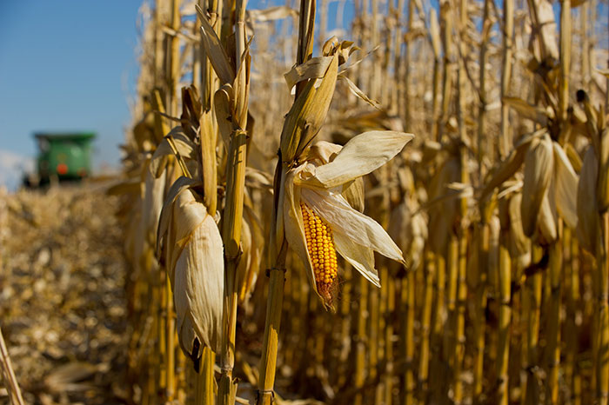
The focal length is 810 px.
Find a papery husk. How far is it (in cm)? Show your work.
Position in the image: (194, 268)
Edge pixels: (184, 182), (199, 355)
Size in pixels = √((199 - 184)² + (355 - 182)²) = 174 px
Physical size ≈ 25.0 cm
Distance from the camera = focal length × physical size / size in pixels = 810 × 25.0 / 174 = 116.4 cm
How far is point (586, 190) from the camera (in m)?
1.679
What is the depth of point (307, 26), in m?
1.121
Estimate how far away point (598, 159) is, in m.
1.660
